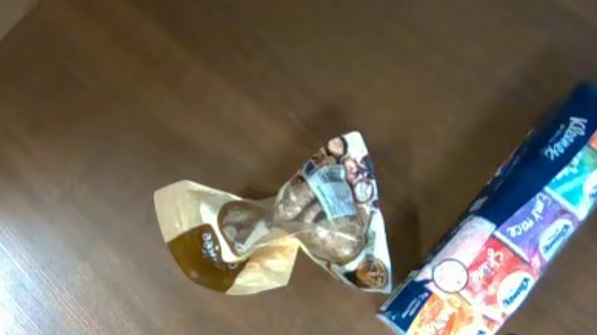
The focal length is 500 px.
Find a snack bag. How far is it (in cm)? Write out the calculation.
Location: (237, 237)
Edge pixels: (179, 266), (379, 209)
Span in pixels = sqrt((379 - 179)^2 + (266 - 209)^2) = 208 px
Real span ≈ 18.0 cm
Distance from the camera = focal length * real span / span in pixels = 500 * 18.0 / 208 = 43.3 cm
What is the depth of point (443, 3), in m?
0.509
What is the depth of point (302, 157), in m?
0.494
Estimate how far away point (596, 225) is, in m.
0.447
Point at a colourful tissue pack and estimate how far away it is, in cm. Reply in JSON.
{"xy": [448, 308], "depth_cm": 39.2}
